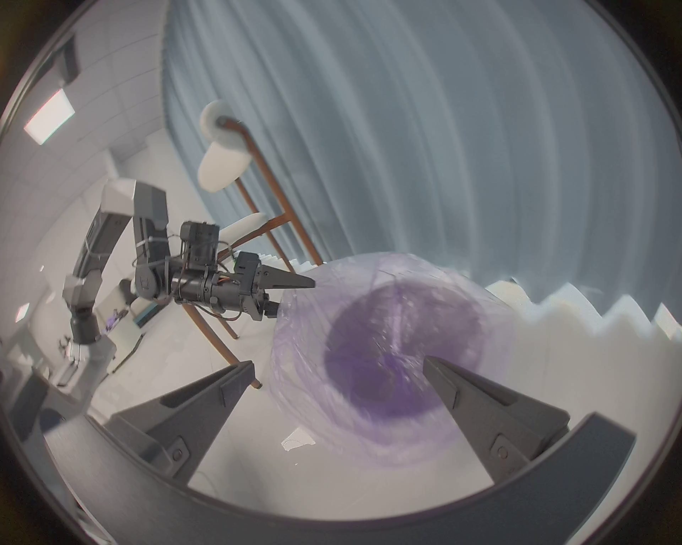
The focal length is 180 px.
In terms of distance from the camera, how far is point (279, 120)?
1.726ft

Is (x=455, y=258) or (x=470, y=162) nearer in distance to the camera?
(x=470, y=162)

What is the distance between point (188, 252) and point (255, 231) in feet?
0.979

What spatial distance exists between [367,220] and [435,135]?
326 millimetres

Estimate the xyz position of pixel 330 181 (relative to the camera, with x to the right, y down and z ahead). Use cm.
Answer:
(-2.9, -28.2, 53.2)

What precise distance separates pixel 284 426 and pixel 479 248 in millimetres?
646

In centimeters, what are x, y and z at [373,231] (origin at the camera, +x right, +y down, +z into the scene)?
(11.5, -14.1, 61.0)

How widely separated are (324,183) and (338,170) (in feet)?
0.192

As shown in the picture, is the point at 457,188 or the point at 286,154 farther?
the point at 286,154

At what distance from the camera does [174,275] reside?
22.3 cm

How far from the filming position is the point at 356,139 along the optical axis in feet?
1.542

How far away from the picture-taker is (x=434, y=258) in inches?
20.89

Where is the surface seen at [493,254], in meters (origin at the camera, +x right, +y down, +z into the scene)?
(0.370, -0.042, 0.359)

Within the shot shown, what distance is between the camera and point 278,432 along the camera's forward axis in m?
0.356

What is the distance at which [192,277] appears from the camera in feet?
0.738

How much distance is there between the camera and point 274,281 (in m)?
0.228

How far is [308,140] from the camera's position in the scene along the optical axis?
1.554ft

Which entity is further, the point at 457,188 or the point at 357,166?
the point at 357,166

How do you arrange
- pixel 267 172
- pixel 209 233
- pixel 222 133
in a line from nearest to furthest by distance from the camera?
1. pixel 209 233
2. pixel 222 133
3. pixel 267 172

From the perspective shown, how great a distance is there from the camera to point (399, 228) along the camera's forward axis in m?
0.503

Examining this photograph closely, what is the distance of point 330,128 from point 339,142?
0.161ft

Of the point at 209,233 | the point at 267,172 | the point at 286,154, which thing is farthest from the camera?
the point at 286,154

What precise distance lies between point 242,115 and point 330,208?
0.574 meters
